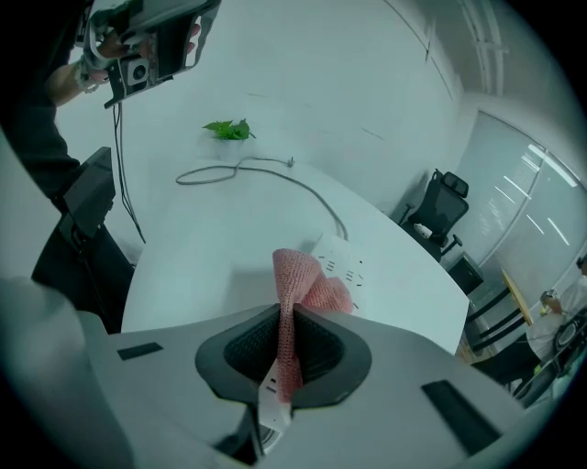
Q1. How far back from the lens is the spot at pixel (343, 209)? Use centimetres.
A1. 37.0 cm

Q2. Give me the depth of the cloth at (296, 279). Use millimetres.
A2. 106 mm

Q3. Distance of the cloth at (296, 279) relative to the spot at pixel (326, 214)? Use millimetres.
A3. 249 mm

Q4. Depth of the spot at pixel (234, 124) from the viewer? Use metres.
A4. 0.502 m

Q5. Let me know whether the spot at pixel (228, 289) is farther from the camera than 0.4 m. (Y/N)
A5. N

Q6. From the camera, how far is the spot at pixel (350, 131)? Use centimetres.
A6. 72.7 cm

